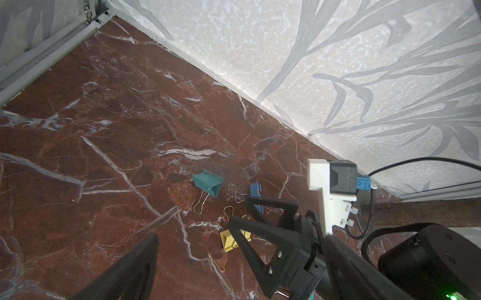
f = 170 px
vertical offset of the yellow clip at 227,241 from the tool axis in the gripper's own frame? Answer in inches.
5.8 down
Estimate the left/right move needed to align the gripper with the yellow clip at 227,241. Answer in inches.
0.7 to the left
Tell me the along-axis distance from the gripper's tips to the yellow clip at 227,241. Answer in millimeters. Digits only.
108
